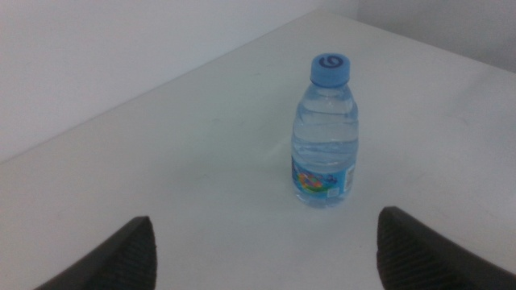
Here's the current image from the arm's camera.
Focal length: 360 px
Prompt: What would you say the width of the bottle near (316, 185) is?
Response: 61 millimetres.

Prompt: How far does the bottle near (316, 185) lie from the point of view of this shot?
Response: 374 millimetres.

